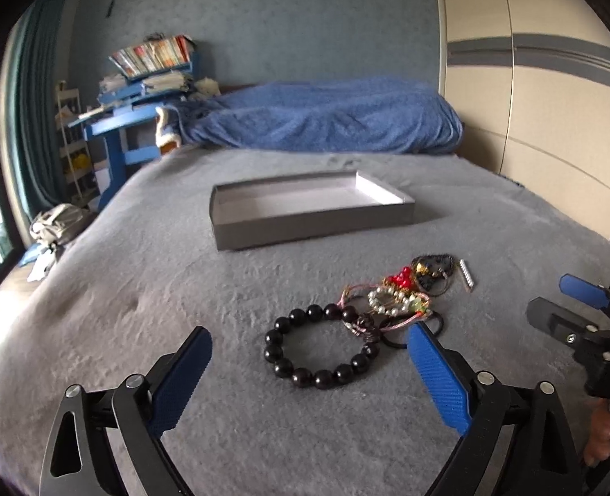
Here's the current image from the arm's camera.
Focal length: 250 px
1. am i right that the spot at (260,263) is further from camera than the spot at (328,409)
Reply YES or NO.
YES.
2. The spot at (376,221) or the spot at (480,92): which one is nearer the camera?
The spot at (376,221).
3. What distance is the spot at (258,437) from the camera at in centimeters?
11.9 centimetres.
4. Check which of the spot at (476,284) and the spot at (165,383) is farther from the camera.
The spot at (476,284).
